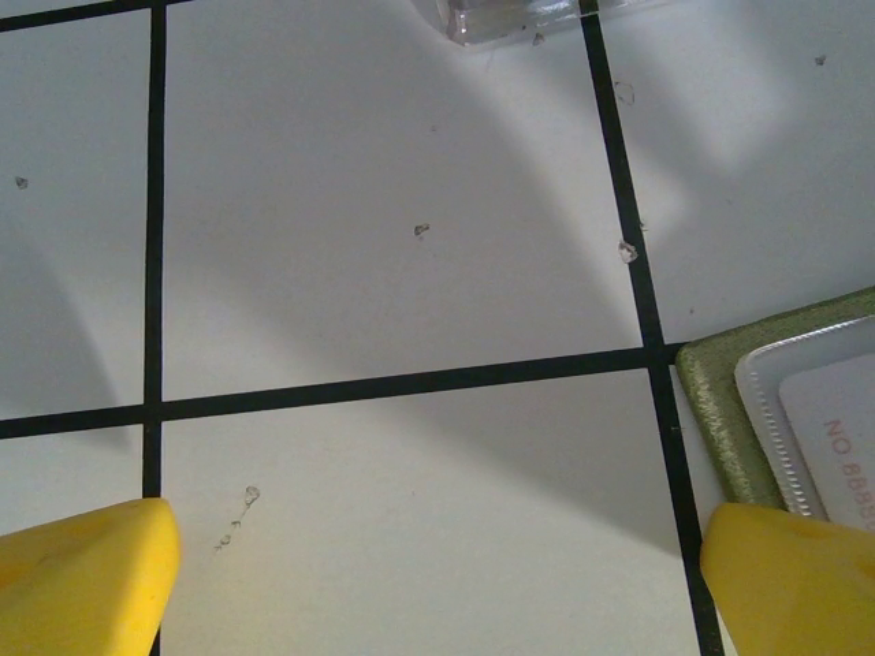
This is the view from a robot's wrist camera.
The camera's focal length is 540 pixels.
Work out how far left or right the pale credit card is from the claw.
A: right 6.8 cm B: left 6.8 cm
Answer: A: right 6.8 cm
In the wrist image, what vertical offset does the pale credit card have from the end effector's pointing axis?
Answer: Up 1.9 cm.
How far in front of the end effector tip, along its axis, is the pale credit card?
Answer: 1.1 cm.
